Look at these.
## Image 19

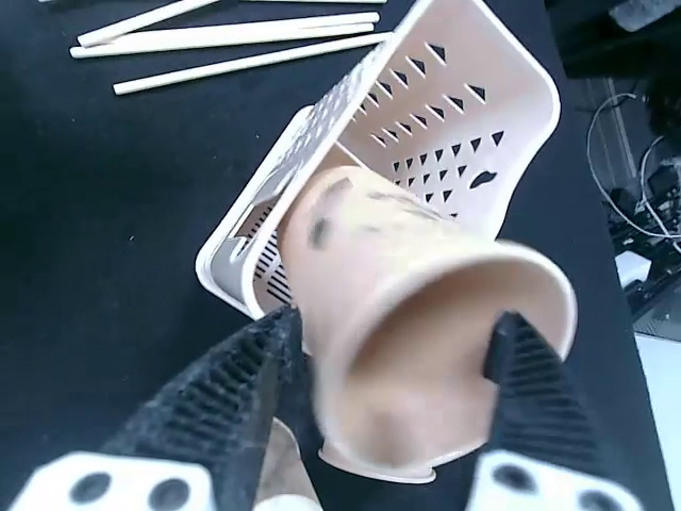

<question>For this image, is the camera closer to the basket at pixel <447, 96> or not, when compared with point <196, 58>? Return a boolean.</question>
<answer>True</answer>
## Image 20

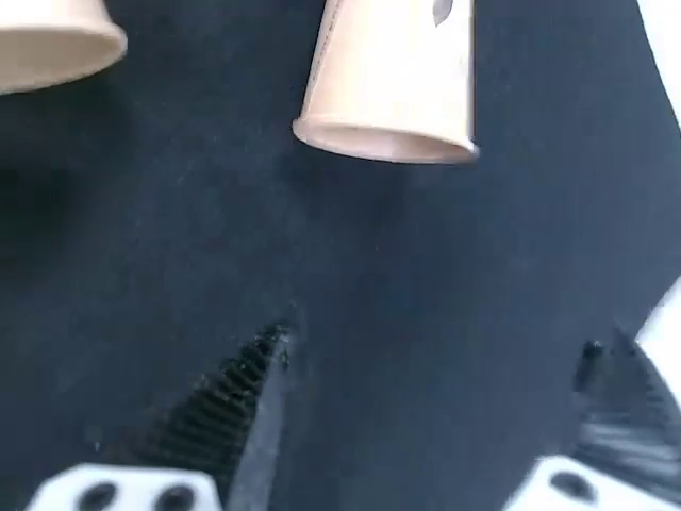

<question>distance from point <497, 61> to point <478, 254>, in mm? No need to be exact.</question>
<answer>~107 millimeters</answer>
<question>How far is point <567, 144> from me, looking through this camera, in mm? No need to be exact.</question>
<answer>~312 millimeters</answer>
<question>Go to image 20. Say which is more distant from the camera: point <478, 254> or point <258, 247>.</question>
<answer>Point <478, 254></answer>
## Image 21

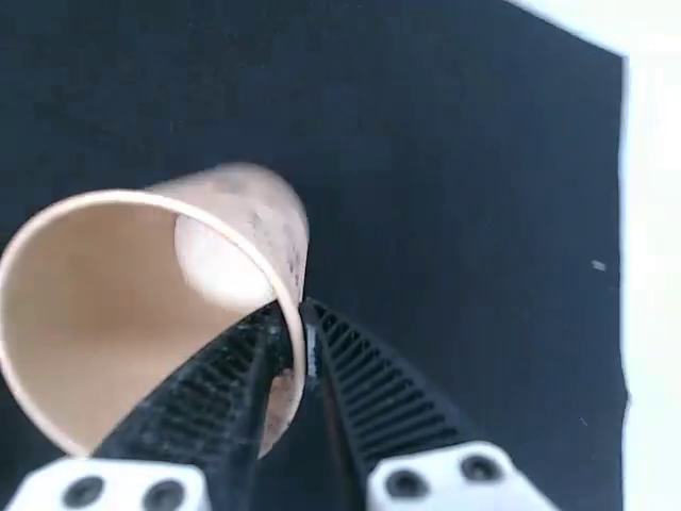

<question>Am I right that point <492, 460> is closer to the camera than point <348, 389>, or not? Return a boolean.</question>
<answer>True</answer>
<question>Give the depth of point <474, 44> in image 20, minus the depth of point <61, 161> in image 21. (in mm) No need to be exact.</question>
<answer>45 millimeters</answer>
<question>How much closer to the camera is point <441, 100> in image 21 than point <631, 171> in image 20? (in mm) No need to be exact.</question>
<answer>50 millimeters</answer>
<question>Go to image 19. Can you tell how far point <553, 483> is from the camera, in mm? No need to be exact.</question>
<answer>~75 millimeters</answer>
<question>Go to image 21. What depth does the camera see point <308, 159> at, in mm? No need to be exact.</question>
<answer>~259 millimeters</answer>
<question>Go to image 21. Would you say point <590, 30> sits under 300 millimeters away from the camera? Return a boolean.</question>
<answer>False</answer>
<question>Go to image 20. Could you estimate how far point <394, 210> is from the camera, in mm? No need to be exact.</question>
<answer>~246 millimeters</answer>
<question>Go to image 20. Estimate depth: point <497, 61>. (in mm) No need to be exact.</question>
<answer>~265 millimeters</answer>
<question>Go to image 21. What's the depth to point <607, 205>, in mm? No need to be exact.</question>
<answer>~362 millimeters</answer>
